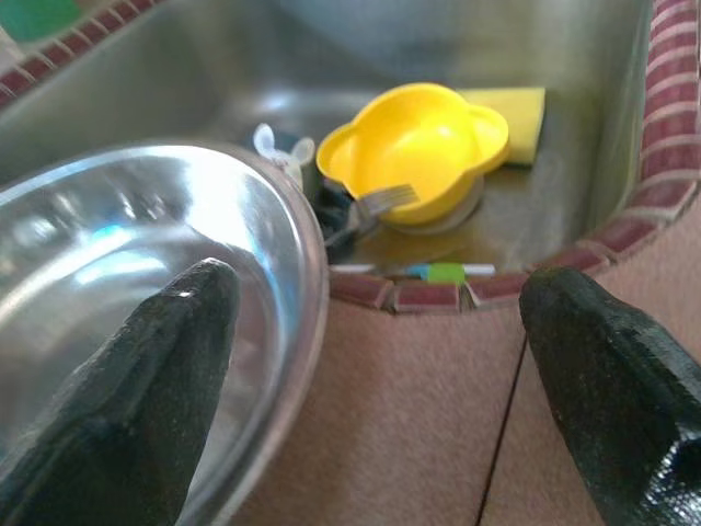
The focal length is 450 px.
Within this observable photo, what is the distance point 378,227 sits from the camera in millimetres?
356

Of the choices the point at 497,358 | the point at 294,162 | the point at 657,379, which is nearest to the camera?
the point at 657,379

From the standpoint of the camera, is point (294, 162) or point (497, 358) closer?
point (497, 358)

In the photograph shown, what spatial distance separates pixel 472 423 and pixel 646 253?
7.0cm

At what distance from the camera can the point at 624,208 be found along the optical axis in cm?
14.4

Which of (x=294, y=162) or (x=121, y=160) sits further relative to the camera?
(x=294, y=162)

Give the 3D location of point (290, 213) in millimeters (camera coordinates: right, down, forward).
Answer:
(-17, -12, 122)

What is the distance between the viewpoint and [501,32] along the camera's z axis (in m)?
0.365

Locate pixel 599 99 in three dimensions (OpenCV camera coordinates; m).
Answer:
(0.183, -0.115, 0.322)

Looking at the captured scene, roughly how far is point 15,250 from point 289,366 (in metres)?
0.137

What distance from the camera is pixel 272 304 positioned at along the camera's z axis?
0.456 ft

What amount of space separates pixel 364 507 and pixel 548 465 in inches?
1.59

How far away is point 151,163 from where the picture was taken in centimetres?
15.9

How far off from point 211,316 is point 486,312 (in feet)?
0.240

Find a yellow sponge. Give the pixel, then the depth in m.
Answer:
(515, 115), 0.380 m

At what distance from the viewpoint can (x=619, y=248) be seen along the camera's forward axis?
126mm

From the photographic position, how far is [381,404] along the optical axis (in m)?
0.109

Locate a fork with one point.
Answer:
[372,208]

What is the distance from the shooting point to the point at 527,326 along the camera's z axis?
102 mm
